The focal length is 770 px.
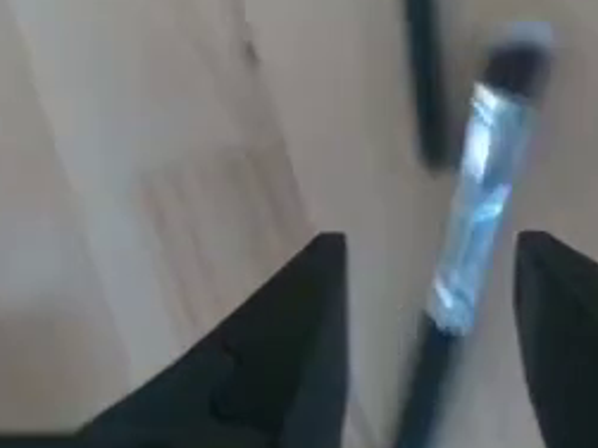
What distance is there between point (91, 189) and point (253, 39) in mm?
47

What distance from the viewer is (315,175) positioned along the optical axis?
14.7cm

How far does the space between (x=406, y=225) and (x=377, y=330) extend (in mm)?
21

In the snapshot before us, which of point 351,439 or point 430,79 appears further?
point 351,439

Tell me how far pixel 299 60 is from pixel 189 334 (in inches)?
2.37

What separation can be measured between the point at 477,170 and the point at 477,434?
5.1cm

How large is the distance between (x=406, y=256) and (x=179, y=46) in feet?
0.193

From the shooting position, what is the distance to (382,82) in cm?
13.9

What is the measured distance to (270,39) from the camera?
0.470 ft

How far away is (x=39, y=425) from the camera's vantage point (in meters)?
0.179

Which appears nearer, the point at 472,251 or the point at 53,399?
the point at 472,251

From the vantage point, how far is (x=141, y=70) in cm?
15.3

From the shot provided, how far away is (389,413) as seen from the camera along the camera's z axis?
0.501ft

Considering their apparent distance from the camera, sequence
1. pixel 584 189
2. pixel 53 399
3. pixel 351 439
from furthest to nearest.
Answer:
pixel 53 399
pixel 351 439
pixel 584 189

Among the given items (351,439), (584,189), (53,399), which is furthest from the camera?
(53,399)

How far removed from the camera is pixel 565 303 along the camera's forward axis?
0.271 feet

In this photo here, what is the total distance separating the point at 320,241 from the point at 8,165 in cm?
9.1

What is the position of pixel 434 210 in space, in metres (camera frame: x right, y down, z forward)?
(0.025, -0.003, 0.141)

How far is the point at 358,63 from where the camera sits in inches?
5.48

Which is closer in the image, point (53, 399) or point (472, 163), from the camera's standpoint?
point (472, 163)

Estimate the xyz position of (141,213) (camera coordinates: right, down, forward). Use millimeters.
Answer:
(-31, -2, 160)

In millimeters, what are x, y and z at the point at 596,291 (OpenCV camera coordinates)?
(32, 7, 83)

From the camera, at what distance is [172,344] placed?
16.4 cm
